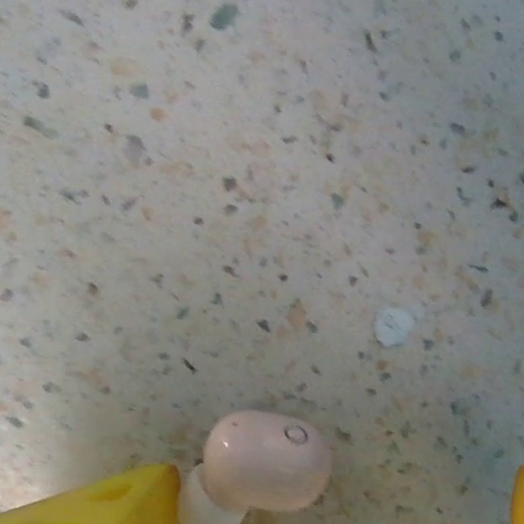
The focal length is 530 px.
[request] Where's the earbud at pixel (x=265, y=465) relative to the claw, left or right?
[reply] left
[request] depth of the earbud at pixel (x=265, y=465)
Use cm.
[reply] 8.7 cm
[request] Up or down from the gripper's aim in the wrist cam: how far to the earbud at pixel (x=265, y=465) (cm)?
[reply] up by 0.9 cm
